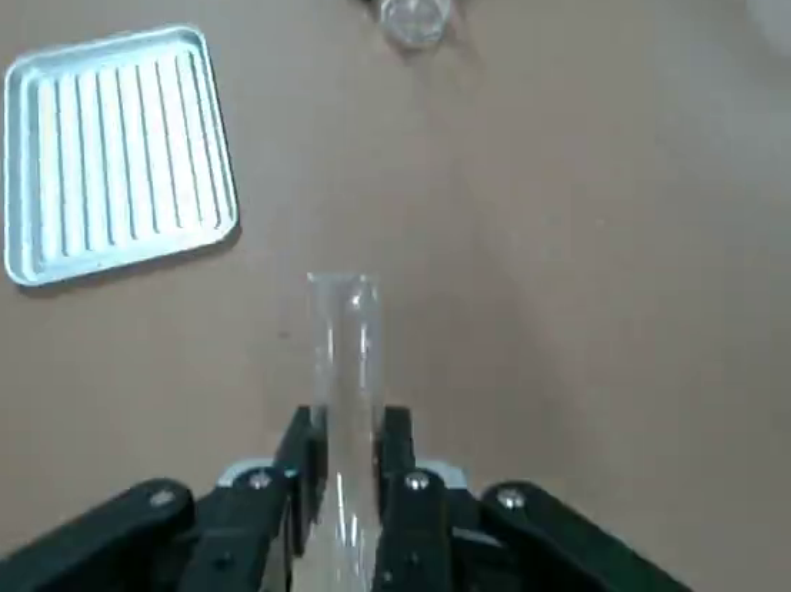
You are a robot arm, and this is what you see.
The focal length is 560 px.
Hey, how wide's the tray?
20.4cm
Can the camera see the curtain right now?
No
